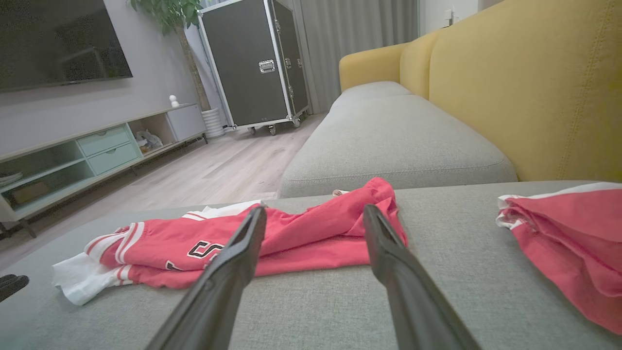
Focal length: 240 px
Between the spot at pixel (387, 86) and the spot at pixel (300, 104), the one that comes first in depth is the spot at pixel (387, 86).
The camera sees the spot at pixel (244, 114) at a depth of 2.6 metres.
The camera is separated from the spot at pixel (50, 118) by 1.7 metres.
